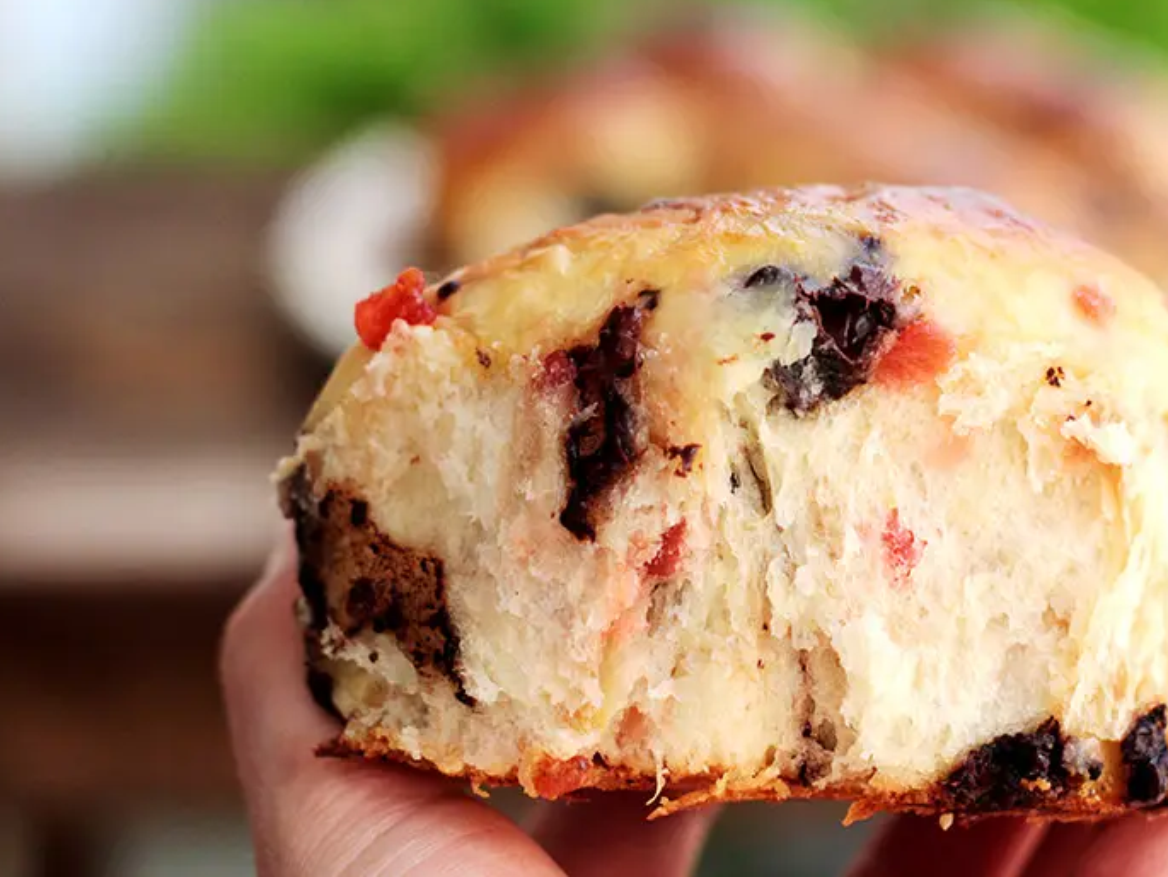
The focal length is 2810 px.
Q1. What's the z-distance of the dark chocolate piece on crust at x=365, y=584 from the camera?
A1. ~27.4 centimetres.

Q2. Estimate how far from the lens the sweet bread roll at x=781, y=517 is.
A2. ~26.2 centimetres.

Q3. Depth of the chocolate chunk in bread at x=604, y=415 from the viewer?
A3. ~26.0 centimetres.

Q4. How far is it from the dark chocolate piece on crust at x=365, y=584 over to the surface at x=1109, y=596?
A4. ~7.2 centimetres.

